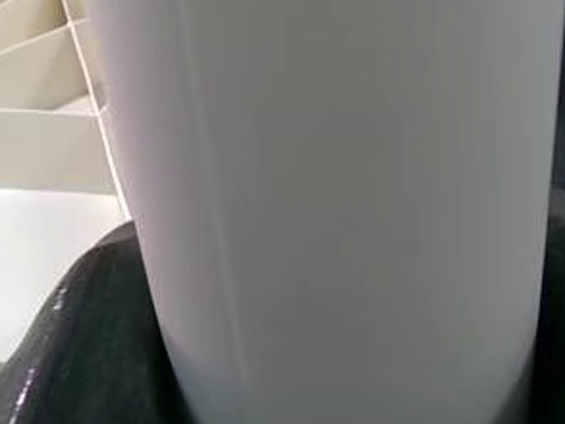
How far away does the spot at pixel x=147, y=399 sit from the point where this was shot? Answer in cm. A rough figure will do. Approximately 6 cm.
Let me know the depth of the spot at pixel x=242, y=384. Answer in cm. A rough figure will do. The depth is 6 cm.
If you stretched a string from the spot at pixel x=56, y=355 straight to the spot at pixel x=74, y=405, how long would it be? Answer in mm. roughly 6 mm
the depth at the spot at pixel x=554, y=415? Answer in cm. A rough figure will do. 7 cm.
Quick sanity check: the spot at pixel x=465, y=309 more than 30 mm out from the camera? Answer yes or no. Yes.
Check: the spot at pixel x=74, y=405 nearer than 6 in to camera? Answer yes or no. Yes.
